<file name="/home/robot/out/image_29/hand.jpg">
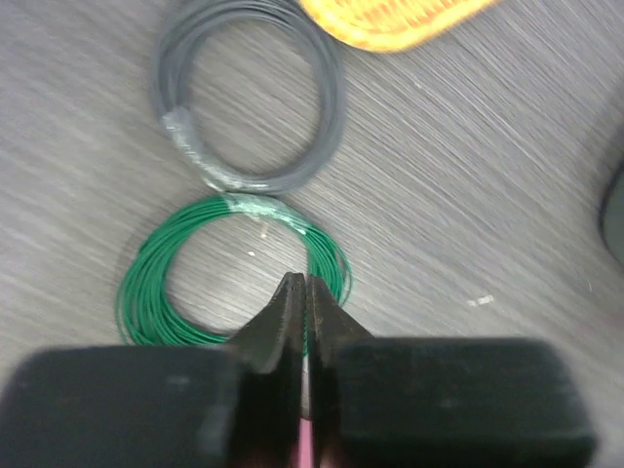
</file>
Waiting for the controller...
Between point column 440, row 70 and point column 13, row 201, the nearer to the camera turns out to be point column 13, row 201.
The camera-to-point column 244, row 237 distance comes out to 9.9 inches.
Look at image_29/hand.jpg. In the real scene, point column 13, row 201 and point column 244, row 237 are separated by 5.2 inches, point to point.
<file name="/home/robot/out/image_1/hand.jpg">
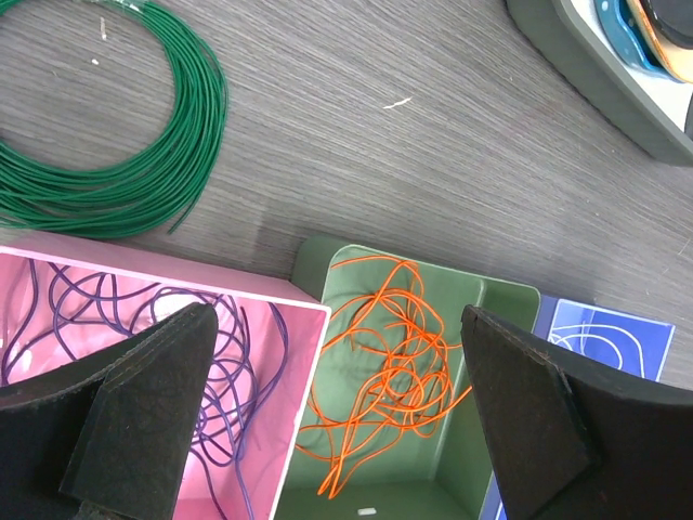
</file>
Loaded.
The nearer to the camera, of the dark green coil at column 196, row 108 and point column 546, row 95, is the dark green coil at column 196, row 108.
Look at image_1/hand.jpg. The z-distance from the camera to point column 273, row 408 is 10.2 inches.
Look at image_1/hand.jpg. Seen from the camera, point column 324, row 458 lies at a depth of 12.7 inches.
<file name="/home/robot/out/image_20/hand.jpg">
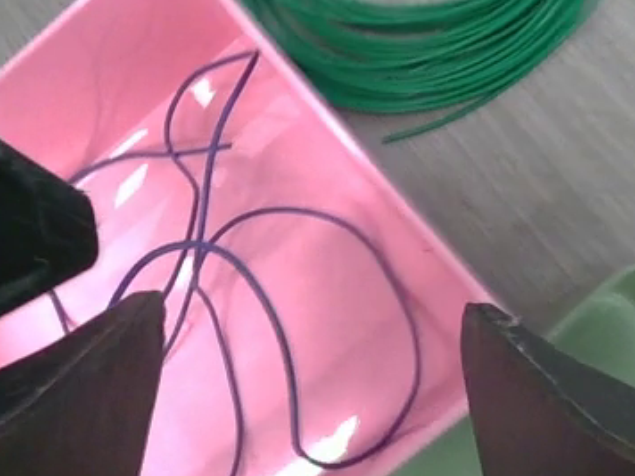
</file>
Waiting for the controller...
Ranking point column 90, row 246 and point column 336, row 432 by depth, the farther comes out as point column 336, row 432.
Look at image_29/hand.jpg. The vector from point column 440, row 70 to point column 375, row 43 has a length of 2.5 inches.
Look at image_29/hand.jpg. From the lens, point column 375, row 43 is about 8.8 inches away.
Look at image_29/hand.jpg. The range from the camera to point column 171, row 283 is 9.6 inches.
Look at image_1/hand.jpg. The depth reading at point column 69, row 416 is 2.7 inches.
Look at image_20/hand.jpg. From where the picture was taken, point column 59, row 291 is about 10.1 inches away.
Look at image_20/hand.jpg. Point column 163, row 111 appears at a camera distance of 10.0 inches.
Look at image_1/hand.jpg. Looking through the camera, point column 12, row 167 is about 8.2 inches away.
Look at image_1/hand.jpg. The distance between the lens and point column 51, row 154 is 8.7 inches.
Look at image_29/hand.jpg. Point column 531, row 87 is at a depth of 11.1 inches.
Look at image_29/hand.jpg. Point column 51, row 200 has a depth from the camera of 8.6 inches.
